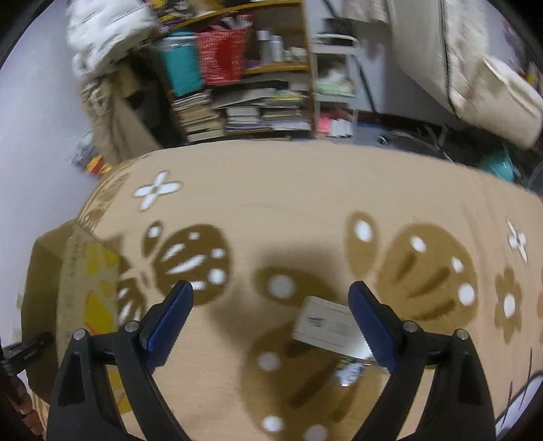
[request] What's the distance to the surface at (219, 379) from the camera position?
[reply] It's 17.2 cm away.
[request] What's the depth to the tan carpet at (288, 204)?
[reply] I'd say 28.2 cm.
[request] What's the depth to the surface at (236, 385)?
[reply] Approximately 16.7 cm.
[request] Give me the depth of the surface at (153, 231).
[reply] That's 28.3 cm.
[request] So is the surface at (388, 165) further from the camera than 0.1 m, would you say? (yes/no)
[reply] yes
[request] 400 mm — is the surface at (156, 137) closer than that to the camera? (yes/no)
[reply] no
